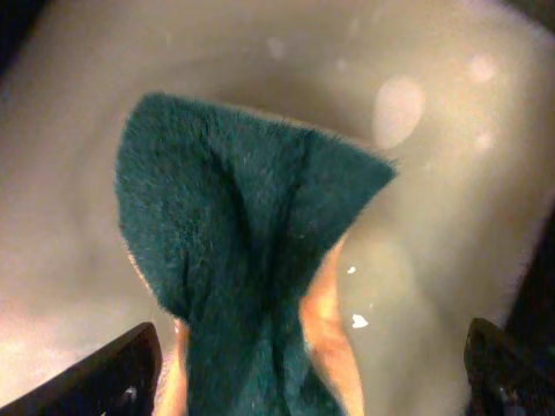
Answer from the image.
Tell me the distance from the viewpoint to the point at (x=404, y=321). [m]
0.126 m.
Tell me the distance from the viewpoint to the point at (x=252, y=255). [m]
0.089 m.
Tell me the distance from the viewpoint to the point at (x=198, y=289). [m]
0.086 m.
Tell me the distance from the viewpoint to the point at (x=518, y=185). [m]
0.131 m.
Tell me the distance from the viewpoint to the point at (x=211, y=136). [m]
0.088 m.
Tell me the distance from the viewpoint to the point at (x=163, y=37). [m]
0.119 m.
